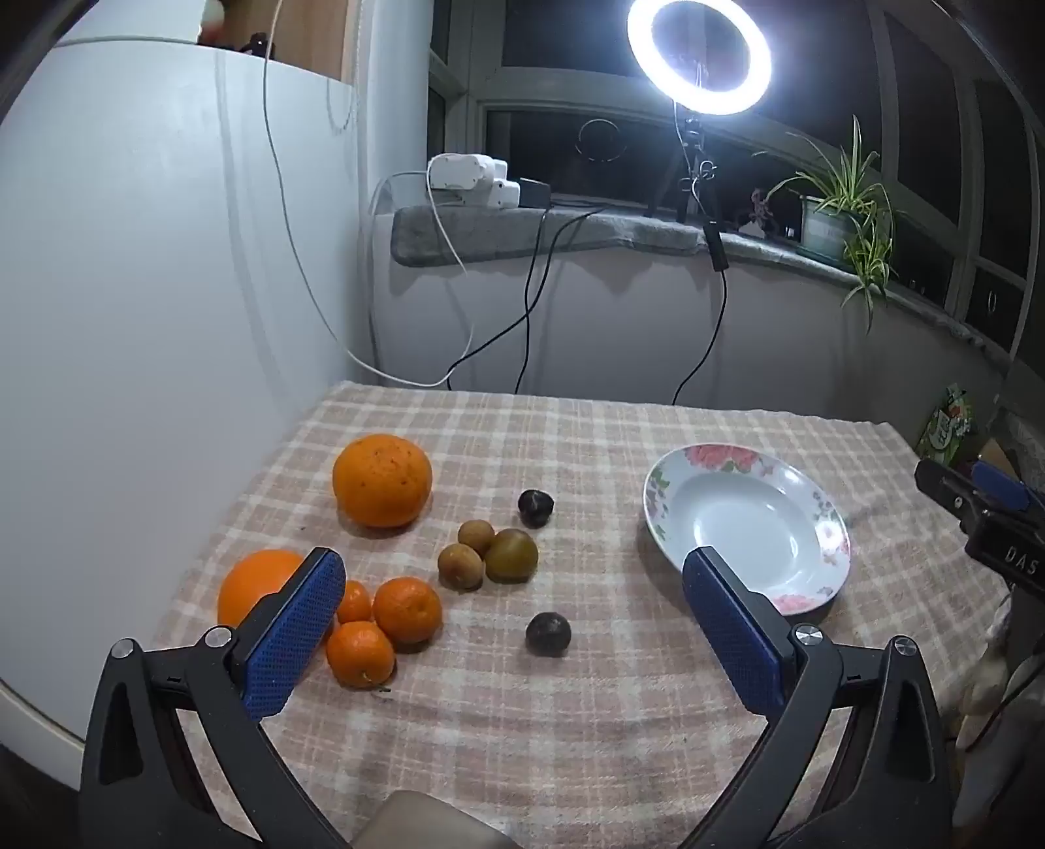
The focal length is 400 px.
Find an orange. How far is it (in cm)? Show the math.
Location: (383, 475)
Opposite edges: (382, 433), (382, 528)
Apparent size = 528 − 433 = 95 px
True size ≈ 6.7 cm
Distance = focal length × true size / apparent size = 400 × 6.7 / 95 = 28.2 cm
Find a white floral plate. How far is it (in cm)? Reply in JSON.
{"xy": [771, 523], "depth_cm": 27.6}
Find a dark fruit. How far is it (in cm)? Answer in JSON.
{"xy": [549, 632], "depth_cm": 19.8}
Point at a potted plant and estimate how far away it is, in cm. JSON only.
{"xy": [825, 213], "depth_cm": 44.5}
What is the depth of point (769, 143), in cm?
84.2
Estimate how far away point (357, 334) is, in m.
0.531
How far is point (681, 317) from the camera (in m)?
0.529
